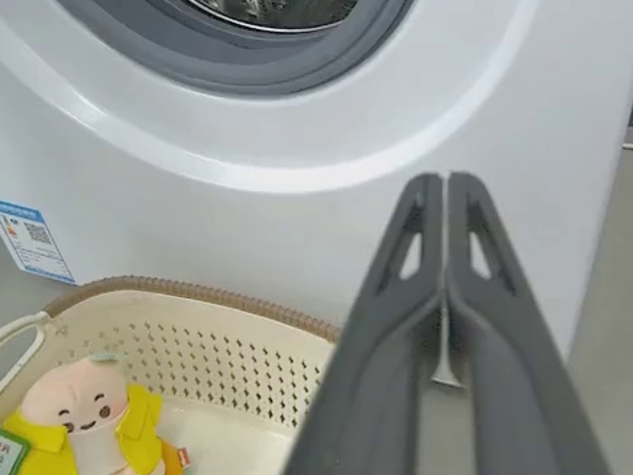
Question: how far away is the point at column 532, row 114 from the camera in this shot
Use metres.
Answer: 0.393 m from the camera.

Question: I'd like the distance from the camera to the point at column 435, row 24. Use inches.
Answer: Close to 15.8 in.

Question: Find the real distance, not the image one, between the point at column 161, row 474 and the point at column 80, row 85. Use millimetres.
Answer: 327 mm

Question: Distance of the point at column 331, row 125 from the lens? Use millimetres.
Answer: Roughly 492 mm.

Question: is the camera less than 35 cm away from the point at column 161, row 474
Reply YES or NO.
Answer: NO

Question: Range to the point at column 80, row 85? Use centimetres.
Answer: The depth is 58.0 cm.

